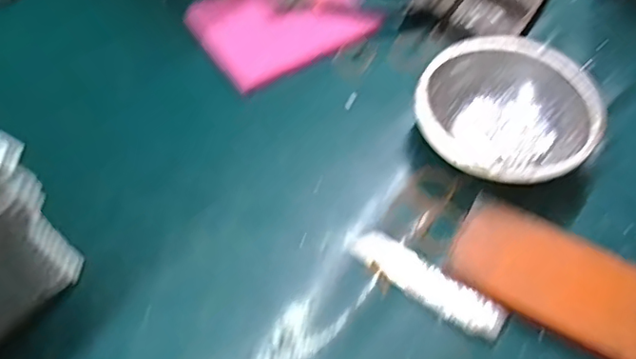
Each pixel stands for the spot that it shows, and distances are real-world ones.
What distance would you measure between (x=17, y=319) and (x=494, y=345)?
0.29 meters

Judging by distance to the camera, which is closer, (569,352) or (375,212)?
(569,352)

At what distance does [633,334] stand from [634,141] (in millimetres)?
165

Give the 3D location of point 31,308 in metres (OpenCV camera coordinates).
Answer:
(-0.175, 0.078, 0.355)

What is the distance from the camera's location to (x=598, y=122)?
37.8 centimetres

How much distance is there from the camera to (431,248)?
375 mm

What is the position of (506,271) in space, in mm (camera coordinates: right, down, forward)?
(117, 57, 346)

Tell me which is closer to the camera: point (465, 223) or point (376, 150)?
point (465, 223)

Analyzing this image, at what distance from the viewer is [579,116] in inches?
15.71

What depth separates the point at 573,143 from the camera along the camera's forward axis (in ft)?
1.30

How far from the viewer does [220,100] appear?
45.7 cm

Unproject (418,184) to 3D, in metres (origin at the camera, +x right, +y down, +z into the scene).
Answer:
(0.073, 0.003, 0.403)

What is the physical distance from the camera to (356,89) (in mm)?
452

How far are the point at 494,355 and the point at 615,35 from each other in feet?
1.02

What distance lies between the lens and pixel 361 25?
488 millimetres

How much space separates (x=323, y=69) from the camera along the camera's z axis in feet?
1.55

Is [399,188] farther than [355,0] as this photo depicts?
No

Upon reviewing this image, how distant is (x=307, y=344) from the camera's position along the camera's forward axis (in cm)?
34.2

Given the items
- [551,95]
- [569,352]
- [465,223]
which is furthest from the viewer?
[551,95]

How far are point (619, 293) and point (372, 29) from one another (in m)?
0.29

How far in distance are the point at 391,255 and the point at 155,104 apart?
0.23 meters

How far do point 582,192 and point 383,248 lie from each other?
15.5 cm

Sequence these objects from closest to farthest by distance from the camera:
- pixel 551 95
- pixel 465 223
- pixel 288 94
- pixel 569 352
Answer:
pixel 569 352
pixel 465 223
pixel 551 95
pixel 288 94
